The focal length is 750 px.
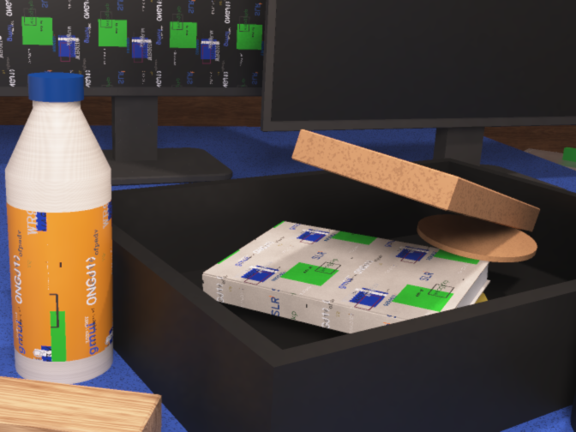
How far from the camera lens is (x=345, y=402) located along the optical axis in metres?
0.34

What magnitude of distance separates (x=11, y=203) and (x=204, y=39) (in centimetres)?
58.7

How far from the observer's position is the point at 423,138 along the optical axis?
131.4 centimetres

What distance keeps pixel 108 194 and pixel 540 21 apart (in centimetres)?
69.3

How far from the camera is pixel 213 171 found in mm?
946

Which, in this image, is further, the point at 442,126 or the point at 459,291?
the point at 442,126

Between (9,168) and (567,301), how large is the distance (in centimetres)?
31.8

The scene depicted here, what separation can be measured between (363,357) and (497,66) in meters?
0.68

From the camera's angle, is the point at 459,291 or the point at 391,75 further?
the point at 391,75

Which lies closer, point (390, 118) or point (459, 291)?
point (459, 291)

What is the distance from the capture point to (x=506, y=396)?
0.41 metres

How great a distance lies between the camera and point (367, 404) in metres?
0.35

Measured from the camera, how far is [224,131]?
1279 millimetres

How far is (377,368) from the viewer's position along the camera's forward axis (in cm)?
35.1

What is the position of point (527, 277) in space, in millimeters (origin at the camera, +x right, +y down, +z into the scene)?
(205, 53, 653)

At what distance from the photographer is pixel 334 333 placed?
1.712 feet

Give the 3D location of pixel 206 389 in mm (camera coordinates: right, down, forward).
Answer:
(-41, 86, 374)
